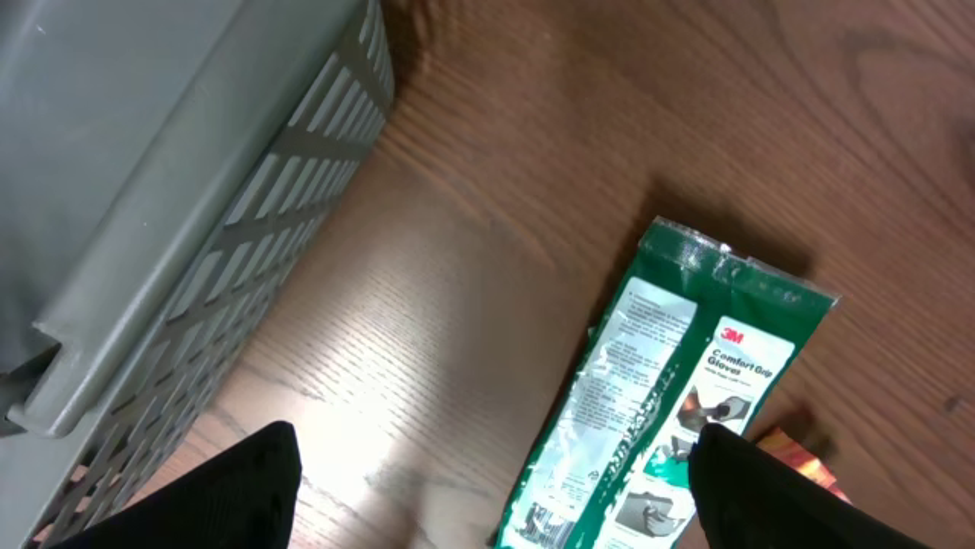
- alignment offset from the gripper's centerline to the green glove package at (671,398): 5.1 inches to the right and 6.4 inches down
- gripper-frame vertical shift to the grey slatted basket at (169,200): 1.2 inches up
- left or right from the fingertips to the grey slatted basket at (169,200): left
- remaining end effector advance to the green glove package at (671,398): 8.2 inches
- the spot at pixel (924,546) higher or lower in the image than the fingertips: lower
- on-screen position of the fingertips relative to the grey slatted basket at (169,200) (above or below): below
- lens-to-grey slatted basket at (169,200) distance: 5.4 inches
